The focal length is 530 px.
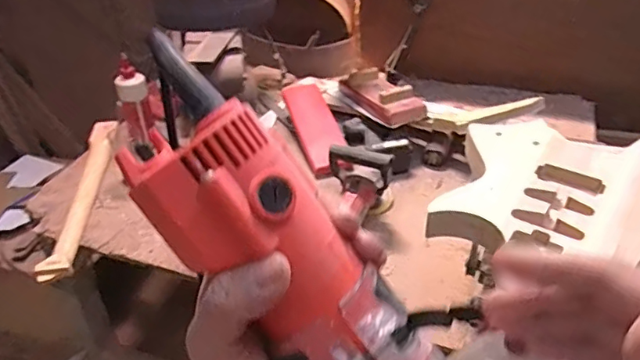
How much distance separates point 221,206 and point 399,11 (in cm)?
145.3

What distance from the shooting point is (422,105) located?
120.6cm

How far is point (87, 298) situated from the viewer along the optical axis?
4.475 ft

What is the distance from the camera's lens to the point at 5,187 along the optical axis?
5.931 ft

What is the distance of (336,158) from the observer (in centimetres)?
102.9

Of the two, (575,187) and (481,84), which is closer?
(575,187)

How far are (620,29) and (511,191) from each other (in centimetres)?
107.4

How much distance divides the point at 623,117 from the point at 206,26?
119.0cm

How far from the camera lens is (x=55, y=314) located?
5.683ft

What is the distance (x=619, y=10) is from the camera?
1.436m

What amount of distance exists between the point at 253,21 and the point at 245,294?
3.907ft

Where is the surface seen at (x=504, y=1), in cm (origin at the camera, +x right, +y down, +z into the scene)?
(49.1, -47.4, 142.1)

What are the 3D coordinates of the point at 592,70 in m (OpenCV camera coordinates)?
(0.777, -0.313, 1.521)

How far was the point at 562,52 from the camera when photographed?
1.509 m

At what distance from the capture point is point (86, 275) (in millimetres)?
1339

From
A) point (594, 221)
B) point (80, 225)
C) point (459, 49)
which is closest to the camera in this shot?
point (594, 221)

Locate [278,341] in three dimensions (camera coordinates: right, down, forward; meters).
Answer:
(-0.020, 0.078, 0.258)

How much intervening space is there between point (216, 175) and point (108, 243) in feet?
2.988

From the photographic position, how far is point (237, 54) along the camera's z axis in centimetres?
112.0

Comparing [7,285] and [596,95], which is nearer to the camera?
[596,95]

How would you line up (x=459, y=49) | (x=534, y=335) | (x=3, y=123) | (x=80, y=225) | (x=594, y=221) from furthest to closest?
1. (x=3, y=123)
2. (x=459, y=49)
3. (x=80, y=225)
4. (x=594, y=221)
5. (x=534, y=335)

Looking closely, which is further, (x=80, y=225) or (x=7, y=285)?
(x=7, y=285)

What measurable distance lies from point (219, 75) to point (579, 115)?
0.909m
